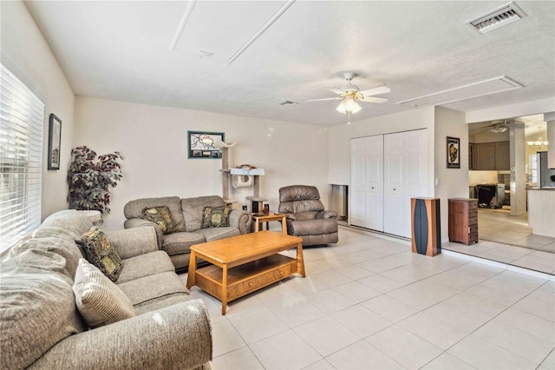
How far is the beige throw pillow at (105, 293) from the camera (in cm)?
124.1
